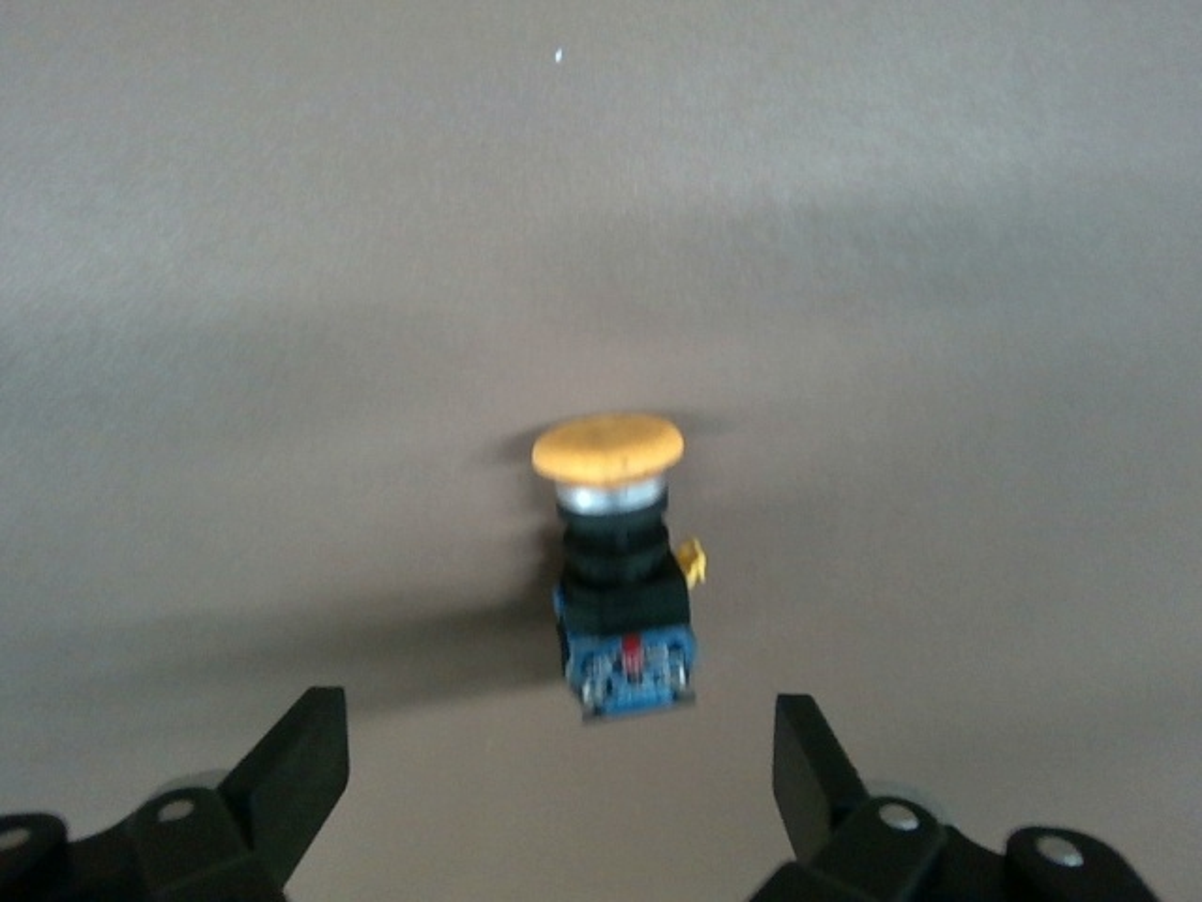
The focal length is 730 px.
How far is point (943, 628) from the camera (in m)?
0.24
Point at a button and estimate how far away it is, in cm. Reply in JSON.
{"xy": [611, 566], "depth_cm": 18.5}
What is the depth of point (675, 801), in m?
0.24
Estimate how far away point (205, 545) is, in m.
0.20
